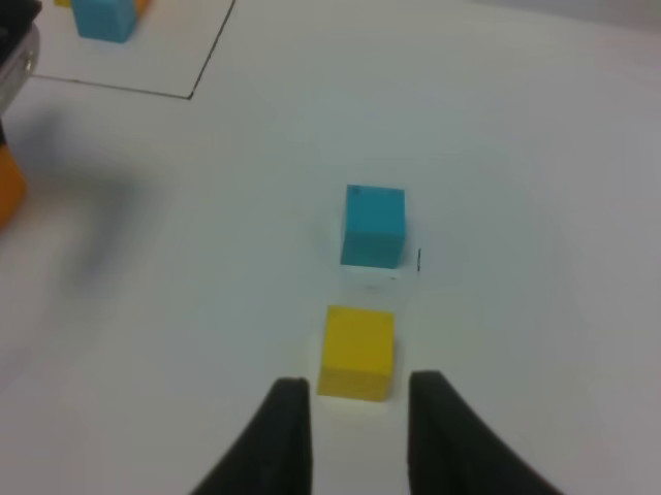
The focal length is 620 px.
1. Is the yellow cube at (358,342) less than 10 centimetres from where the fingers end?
no
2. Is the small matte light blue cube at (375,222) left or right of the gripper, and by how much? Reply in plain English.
The horizontal offset in the image from the tool tip to the small matte light blue cube at (375,222) is 2.8 centimetres right.
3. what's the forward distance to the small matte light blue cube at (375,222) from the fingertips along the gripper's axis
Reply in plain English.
Counting only the direction the gripper points, the small matte light blue cube at (375,222) is ahead of the jaw tips by 28.8 centimetres.
